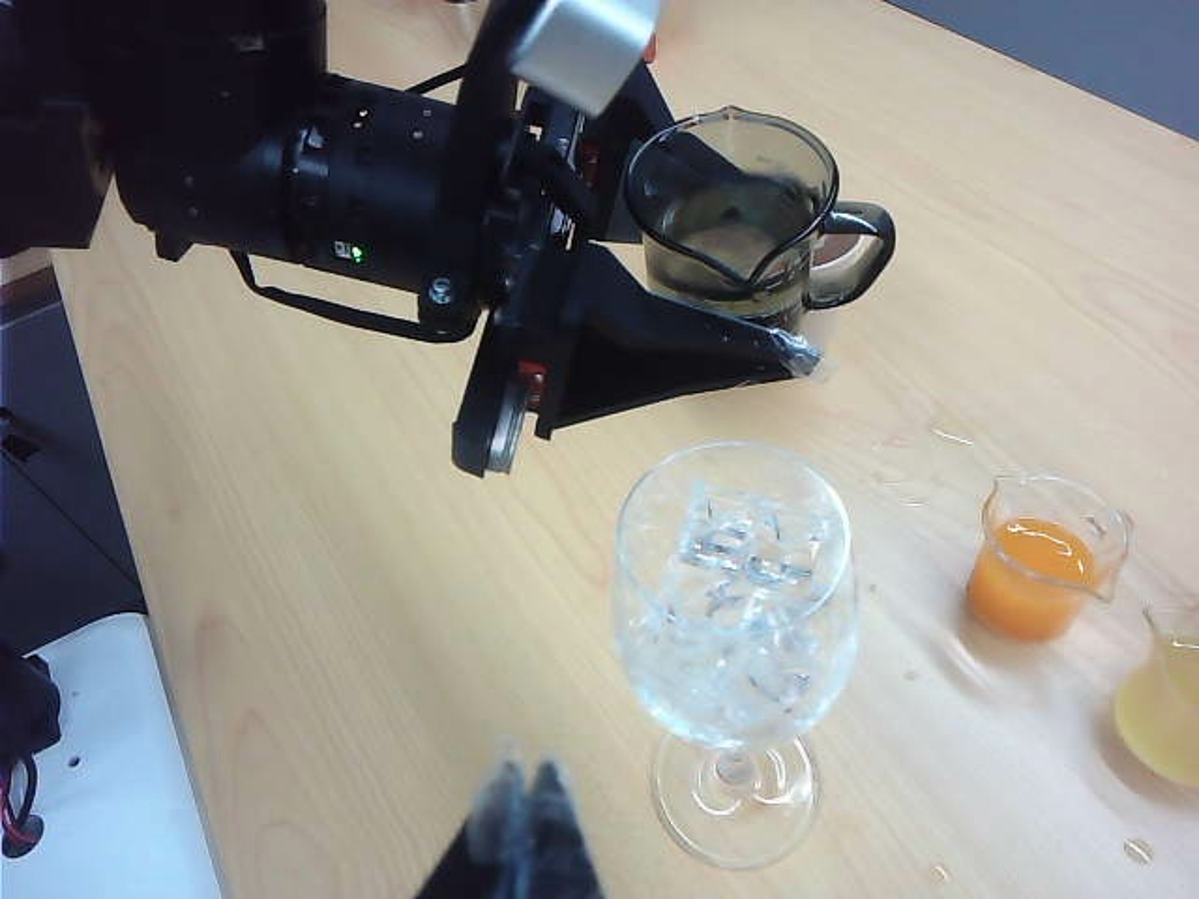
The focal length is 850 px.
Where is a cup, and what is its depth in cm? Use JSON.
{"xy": [731, 191], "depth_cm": 25.2}
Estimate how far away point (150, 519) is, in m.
0.527
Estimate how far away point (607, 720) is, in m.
0.413
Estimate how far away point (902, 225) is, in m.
0.628
